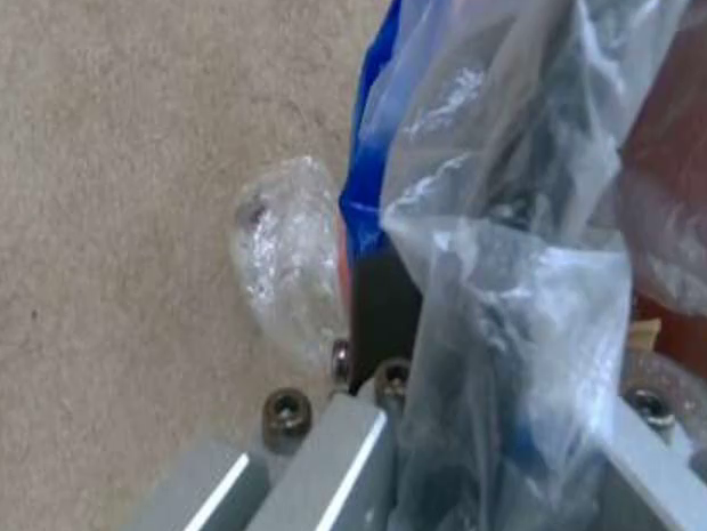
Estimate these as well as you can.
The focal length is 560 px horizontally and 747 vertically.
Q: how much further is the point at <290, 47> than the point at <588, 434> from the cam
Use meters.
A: 0.313 meters
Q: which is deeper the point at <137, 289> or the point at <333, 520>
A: the point at <137, 289>
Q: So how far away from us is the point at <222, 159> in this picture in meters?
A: 0.376 meters
